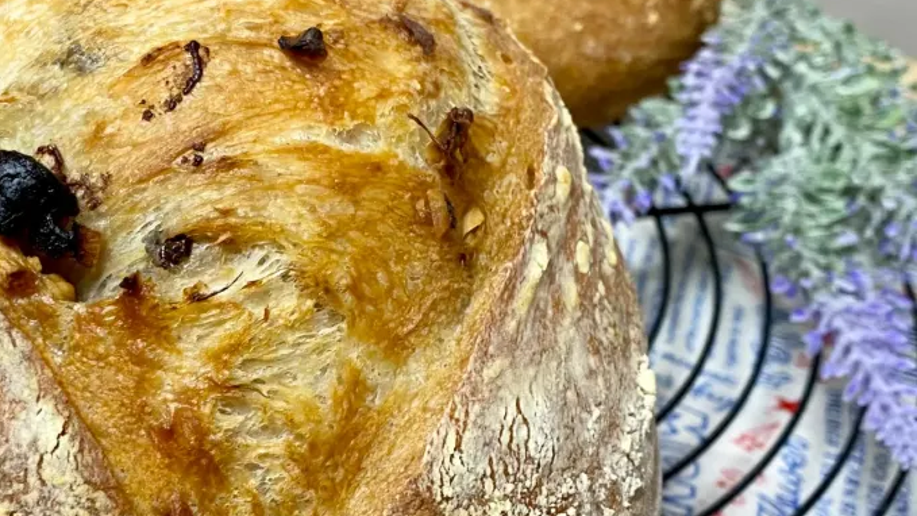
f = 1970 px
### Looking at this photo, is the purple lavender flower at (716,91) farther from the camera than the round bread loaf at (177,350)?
Yes

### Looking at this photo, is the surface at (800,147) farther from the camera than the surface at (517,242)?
Yes

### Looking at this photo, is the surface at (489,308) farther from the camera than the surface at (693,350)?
No

